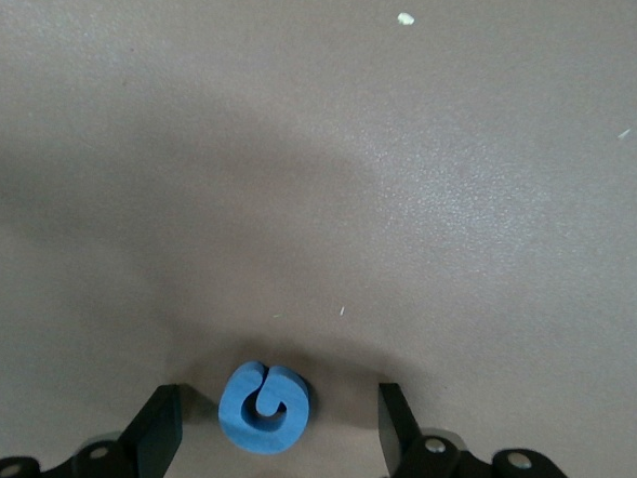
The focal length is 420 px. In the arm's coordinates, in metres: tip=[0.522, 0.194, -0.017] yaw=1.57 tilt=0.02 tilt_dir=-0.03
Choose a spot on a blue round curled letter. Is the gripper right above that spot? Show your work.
Blue round curled letter: at (263, 408)
Spot straight below the gripper: (278, 398)
Offset right in the picture ≈ -0.004 m
Offset up in the picture ≈ 0.006 m (measured parallel to the ground, though from here the point appears below the landing spot)
Picture right, in the arm's axes = (cos(yaw), sin(yaw)) = (cos(1.57), sin(1.57)) = (0.001, 1.000)
Picture up, in the arm's axes = (-sin(yaw), cos(yaw)) = (-1.000, 0.001)
Move = offset right * picture right + offset up * picture up = -0.004 * (0.001, 1.000) + 0.006 * (-1.000, 0.001) = (-0.006, -0.004) m
Goal = tip + move = (0.522, 0.194) + (-0.006, -0.004) = (0.516, 0.190) m
Distance to move = sqrt((-0.006)^2 + (-0.004)^2) = 0.007 m
Lined up (within 0.02 m)? 0.007 < 0.02, so yes
